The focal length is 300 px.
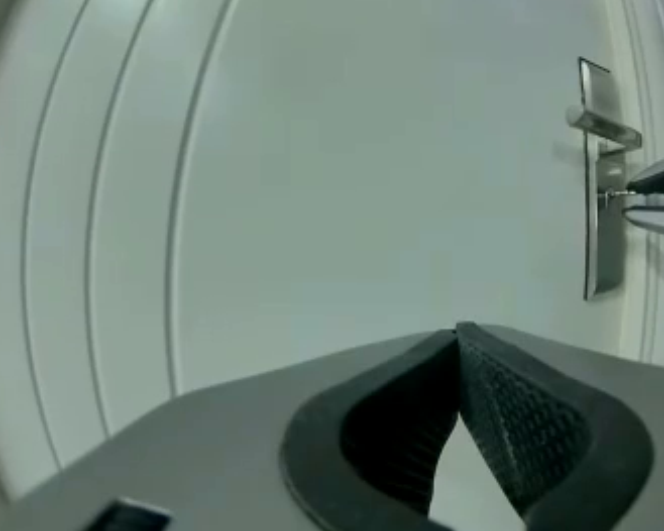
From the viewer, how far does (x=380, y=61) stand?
0.24 metres

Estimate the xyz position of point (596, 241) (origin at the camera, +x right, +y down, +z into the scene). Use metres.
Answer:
(0.306, -0.012, 0.271)

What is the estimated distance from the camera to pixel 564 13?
23.4cm

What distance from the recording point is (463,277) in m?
0.27

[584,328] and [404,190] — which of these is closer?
[404,190]

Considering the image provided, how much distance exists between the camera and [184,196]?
254 millimetres

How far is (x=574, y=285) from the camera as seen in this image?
283 mm

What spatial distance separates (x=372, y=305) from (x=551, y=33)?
15.81 inches

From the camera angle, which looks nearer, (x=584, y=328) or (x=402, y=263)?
(x=402, y=263)

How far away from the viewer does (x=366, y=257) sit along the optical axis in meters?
0.27

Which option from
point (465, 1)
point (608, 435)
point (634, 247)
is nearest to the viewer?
point (608, 435)

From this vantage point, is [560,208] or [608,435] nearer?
[608,435]

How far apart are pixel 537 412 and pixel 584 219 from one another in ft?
1.09

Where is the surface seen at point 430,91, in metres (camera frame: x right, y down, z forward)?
(0.086, -0.165, 0.249)

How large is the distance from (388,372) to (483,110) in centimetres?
28.3

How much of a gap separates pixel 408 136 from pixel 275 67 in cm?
13.5

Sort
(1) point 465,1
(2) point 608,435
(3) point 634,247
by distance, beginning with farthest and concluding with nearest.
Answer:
(3) point 634,247 → (1) point 465,1 → (2) point 608,435

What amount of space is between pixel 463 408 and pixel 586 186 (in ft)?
1.09

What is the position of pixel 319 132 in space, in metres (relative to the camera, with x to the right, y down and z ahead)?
(-0.015, -0.111, 0.251)

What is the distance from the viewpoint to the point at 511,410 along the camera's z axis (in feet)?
0.25

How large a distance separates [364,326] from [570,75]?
1.278 feet

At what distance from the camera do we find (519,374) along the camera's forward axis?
0.235 ft

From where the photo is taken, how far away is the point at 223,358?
0.27 meters
